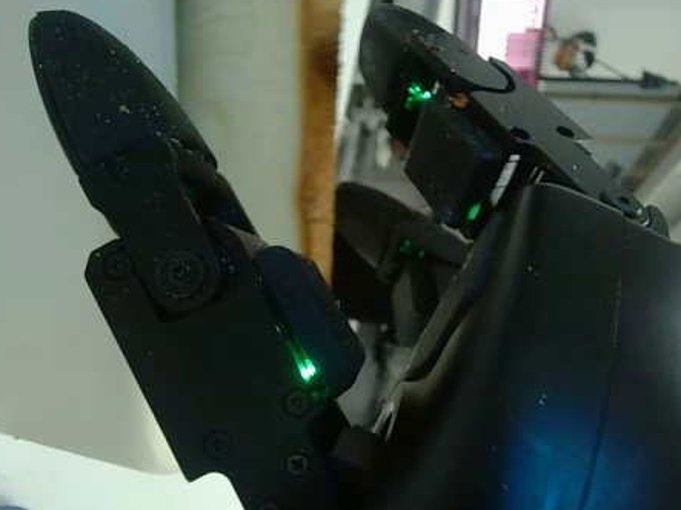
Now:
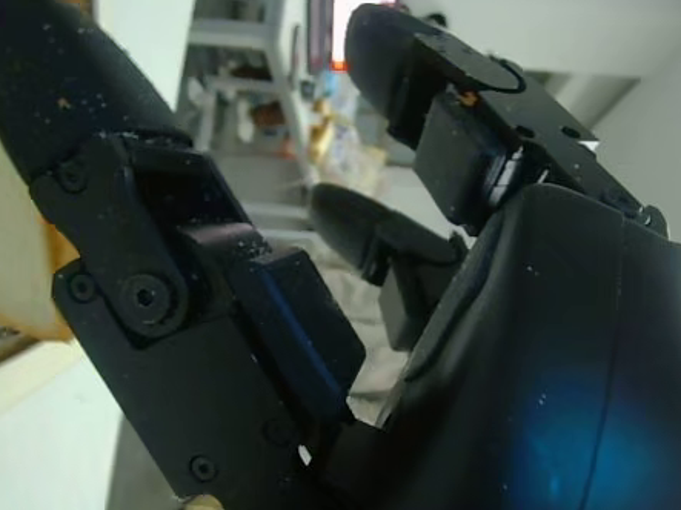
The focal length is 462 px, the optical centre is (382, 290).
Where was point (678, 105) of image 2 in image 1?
out of view
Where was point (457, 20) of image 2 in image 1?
[606, 39]
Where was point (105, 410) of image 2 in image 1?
hidden
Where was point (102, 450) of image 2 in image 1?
hidden
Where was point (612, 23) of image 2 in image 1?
out of view
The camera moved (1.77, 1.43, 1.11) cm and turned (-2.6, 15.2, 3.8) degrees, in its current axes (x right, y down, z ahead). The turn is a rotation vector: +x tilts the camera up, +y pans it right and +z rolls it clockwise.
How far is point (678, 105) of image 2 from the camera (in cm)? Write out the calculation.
Match in image 1: out of view, so can't triangulate
Estimated depth ≈ 282.2 cm
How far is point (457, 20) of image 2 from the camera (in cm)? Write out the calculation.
Match in image 1: (606, 39)
Lens distortion: small
With the camera's turn undone = (606, 39) rotated by (2.6, -15.2, -3.8) degrees = (456, 23)
Shift in y = 23 - 20 = 3 px, too small to triangulate
Estimated depth ≈ 287.2 cm
